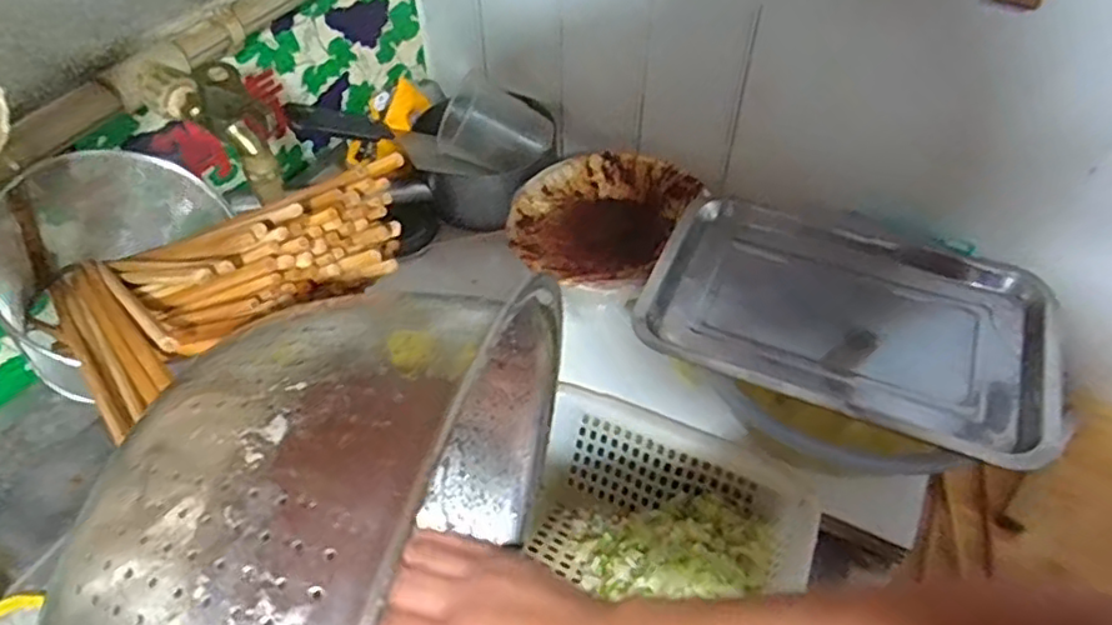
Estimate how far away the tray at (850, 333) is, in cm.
58.1
